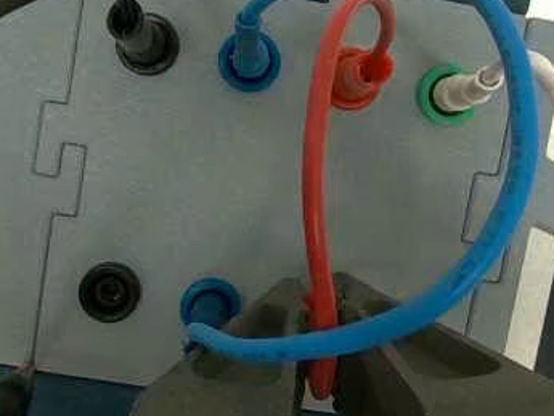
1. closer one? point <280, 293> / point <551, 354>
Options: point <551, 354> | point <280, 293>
point <280, 293>
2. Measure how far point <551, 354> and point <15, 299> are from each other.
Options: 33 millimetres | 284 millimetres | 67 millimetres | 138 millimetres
138 millimetres
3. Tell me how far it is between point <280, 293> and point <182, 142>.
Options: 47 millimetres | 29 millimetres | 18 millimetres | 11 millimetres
47 millimetres
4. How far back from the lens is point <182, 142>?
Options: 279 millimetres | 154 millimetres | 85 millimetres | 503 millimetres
154 millimetres
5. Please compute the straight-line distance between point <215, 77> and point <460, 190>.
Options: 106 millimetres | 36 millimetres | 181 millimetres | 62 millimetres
62 millimetres
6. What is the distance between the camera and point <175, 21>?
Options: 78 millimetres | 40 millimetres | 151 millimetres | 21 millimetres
151 millimetres
